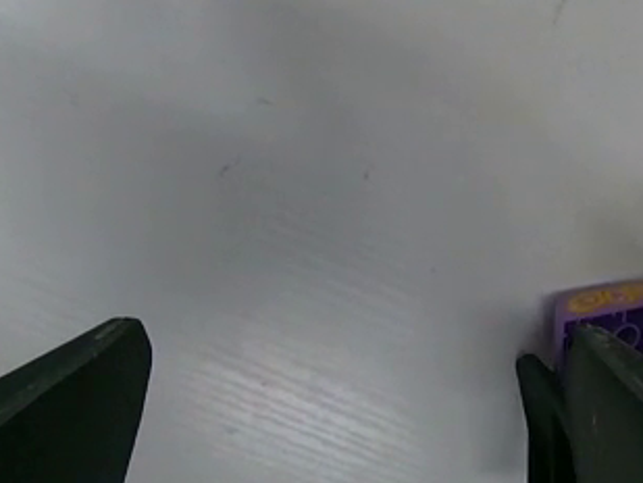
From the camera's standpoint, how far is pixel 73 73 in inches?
10.14

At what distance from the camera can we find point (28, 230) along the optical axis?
272mm

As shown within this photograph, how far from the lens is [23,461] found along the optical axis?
0.103 meters

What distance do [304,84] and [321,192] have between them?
0.039 metres

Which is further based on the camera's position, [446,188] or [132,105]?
[446,188]

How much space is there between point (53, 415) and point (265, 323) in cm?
19.5

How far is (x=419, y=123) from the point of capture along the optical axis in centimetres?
29.2

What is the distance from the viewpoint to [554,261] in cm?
32.8

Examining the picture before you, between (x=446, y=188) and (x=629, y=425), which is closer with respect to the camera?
(x=629, y=425)

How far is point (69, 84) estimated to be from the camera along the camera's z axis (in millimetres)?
259

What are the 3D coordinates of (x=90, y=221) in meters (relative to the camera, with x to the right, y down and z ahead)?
(-0.076, -0.007, 0.276)

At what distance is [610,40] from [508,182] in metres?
0.065

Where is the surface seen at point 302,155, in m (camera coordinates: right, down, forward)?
(-0.006, -0.030, 0.285)

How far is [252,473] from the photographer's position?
0.328 m

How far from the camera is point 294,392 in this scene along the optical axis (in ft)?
1.048

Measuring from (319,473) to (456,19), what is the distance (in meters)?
0.187

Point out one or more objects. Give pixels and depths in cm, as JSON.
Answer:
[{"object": "purple brick", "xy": [621, 313], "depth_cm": 31.9}]
